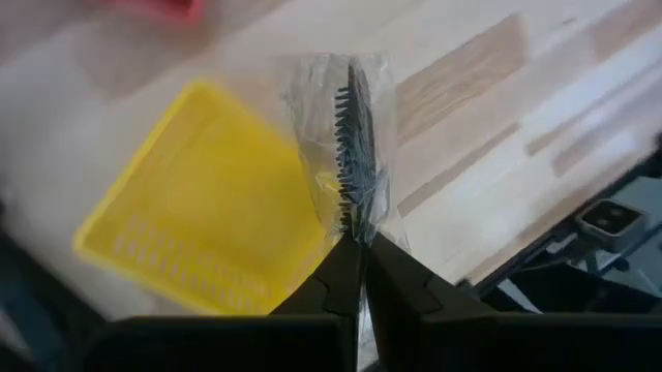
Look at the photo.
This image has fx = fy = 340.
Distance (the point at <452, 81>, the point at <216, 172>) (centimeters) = 20.0
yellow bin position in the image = <208, 227>
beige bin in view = No
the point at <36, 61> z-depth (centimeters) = 18.6
